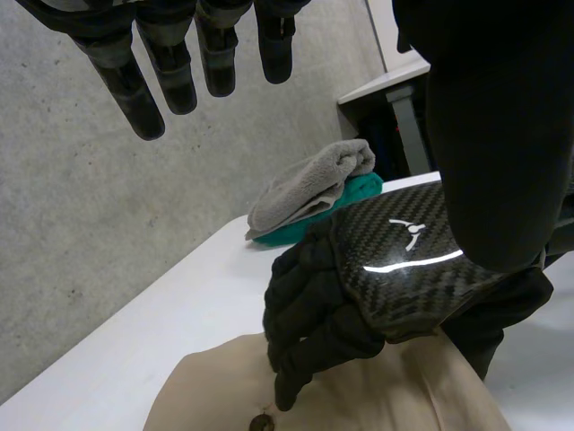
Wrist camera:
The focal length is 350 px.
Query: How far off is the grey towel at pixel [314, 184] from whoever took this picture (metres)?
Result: From the viewpoint of this photo, the grey towel at pixel [314, 184] is 0.526 metres away.
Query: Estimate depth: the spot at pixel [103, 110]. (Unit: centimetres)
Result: Seen from the camera, the spot at pixel [103, 110] lies at a depth of 69.1 centimetres.
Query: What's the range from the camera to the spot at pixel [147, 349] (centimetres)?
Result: The distance between the lens and the spot at pixel [147, 349] is 46.9 centimetres.
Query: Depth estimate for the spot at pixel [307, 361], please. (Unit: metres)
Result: Seen from the camera, the spot at pixel [307, 361] lies at a depth of 0.191 metres.
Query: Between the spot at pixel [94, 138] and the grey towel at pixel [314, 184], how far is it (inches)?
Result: The vector from the grey towel at pixel [314, 184] to the spot at pixel [94, 138] has a length of 17.5 inches.
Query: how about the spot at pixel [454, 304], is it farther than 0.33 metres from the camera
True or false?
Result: false
